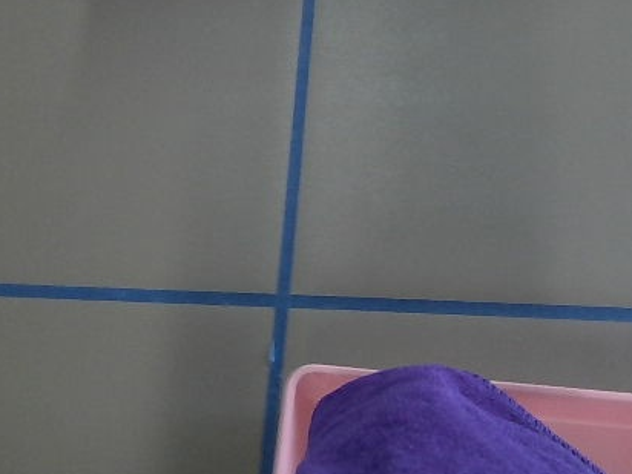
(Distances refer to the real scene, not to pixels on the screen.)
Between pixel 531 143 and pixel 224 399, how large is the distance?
0.296 m

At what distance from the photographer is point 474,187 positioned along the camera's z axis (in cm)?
52.8

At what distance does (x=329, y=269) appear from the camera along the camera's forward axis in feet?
1.705

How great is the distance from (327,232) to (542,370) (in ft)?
0.594

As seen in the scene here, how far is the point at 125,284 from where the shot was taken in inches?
20.91

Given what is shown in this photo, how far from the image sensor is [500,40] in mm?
562

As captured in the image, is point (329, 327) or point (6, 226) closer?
point (329, 327)

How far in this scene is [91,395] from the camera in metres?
0.509

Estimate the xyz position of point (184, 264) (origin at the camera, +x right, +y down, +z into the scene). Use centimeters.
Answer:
(-9.7, 2.1, 53.1)

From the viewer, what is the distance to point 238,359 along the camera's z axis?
1.662 feet

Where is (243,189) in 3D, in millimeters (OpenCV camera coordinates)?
(-56, -36, 544)

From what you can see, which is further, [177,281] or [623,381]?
[177,281]

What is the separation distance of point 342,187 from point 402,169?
48mm

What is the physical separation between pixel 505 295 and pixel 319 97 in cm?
21.0

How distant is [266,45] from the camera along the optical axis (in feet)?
1.904

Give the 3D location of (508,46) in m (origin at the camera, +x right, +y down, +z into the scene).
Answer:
(0.153, -0.151, 0.560)

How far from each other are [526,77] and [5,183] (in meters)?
0.417

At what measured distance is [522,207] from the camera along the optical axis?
0.520m

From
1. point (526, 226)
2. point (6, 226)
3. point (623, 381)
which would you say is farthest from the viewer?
point (6, 226)

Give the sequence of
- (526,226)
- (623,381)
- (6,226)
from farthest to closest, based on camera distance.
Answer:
(6,226)
(526,226)
(623,381)

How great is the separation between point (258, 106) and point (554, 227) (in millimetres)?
246

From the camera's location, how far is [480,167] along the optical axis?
532 mm
